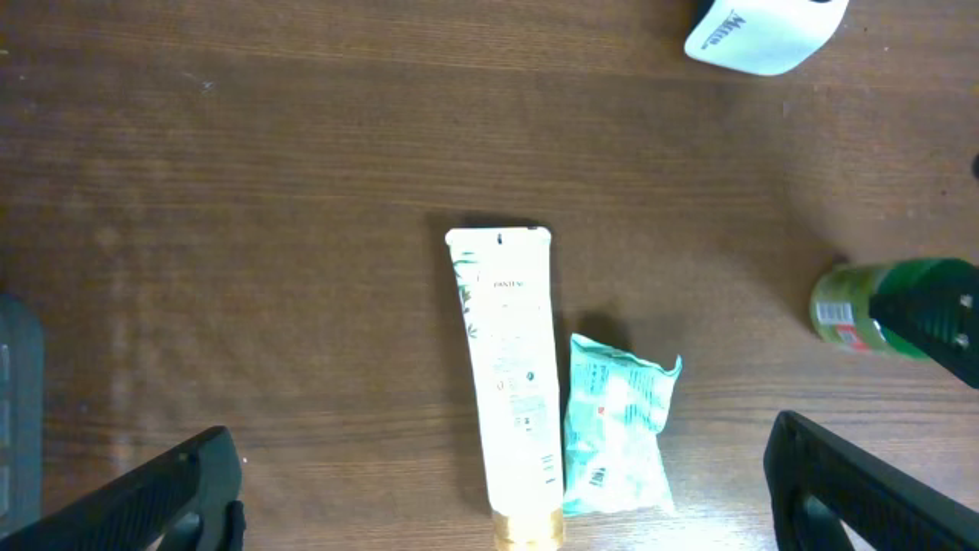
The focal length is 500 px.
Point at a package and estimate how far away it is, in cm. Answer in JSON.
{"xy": [620, 383], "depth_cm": 32.9}
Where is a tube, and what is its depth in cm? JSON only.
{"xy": [500, 254], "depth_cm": 34.0}
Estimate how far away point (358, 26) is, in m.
0.351
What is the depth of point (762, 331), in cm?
38.7
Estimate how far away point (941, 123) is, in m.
0.414
